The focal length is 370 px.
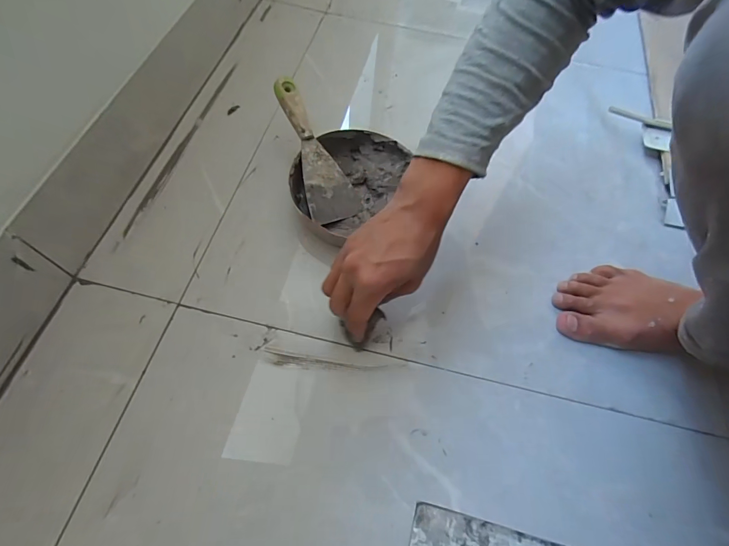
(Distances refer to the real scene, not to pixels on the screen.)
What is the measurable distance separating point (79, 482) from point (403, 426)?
0.987ft

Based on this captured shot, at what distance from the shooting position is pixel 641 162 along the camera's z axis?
563mm

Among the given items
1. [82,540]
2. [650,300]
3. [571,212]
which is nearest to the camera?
[82,540]

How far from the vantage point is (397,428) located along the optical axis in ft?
1.23

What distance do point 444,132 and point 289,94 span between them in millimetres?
258

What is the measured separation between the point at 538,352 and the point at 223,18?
2.208ft

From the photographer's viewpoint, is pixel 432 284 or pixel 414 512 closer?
pixel 414 512

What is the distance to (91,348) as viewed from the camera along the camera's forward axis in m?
0.39

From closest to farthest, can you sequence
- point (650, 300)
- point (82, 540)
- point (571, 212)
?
point (82, 540)
point (650, 300)
point (571, 212)

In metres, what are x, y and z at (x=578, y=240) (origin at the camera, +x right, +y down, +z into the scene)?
(0.280, -0.042, 0.490)

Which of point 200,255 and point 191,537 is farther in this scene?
point 200,255

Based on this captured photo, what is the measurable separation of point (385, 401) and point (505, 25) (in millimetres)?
355

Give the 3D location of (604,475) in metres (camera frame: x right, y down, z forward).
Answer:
(0.235, 0.199, 0.367)

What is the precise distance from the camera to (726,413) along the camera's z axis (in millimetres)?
399

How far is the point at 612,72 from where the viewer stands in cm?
65.6

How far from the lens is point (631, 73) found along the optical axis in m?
0.66

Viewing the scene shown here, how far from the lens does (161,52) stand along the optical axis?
1.550 feet

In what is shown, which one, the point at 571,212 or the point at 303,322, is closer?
the point at 303,322

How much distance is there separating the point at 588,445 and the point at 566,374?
71 millimetres

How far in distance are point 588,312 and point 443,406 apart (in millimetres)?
202

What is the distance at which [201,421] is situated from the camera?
36.7 centimetres

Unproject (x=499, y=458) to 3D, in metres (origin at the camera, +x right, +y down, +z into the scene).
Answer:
(0.132, 0.183, 0.367)

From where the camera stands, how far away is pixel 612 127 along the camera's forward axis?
1.937 ft
